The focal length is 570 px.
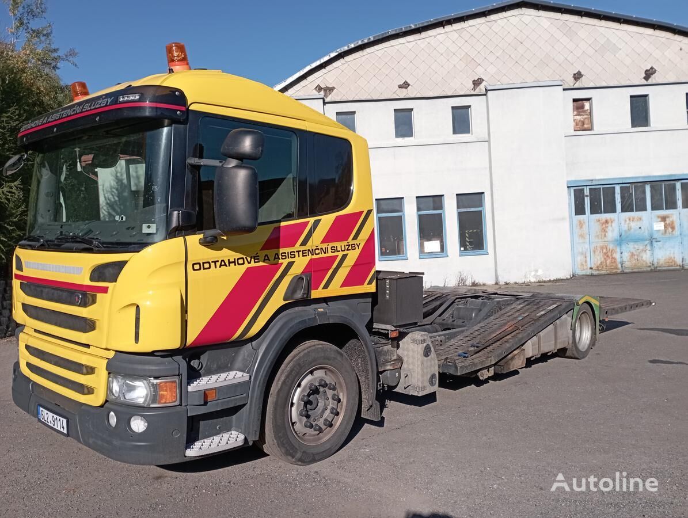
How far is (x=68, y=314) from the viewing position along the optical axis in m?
4.02

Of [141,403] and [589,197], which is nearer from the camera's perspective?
[141,403]

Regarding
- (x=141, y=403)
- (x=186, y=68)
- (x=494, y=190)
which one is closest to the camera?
(x=141, y=403)

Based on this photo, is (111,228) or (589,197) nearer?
(111,228)

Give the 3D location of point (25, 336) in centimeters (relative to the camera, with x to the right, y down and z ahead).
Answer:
(-262, 64, 471)

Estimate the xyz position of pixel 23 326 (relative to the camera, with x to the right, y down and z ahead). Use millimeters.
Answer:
(-2675, 565, 4793)

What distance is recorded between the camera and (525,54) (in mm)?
19062

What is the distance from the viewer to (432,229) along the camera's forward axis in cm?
1838

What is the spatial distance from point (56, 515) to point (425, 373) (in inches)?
126

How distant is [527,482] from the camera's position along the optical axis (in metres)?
4.27

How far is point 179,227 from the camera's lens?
379 cm

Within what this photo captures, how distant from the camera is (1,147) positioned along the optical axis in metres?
10.8

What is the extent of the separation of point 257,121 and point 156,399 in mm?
2175

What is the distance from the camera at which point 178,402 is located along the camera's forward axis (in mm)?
3717

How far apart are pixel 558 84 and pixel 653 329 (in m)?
10.4

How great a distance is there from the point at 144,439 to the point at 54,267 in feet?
4.81

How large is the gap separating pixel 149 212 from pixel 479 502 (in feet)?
9.84

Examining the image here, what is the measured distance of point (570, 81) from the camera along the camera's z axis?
19000 mm

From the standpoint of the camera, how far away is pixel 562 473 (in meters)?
4.41

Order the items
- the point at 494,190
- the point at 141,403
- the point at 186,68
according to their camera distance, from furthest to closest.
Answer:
1. the point at 494,190
2. the point at 186,68
3. the point at 141,403

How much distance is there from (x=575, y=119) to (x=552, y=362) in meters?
13.0

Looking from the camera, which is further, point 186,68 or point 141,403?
point 186,68

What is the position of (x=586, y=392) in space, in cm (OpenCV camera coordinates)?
(280, 154, 661)
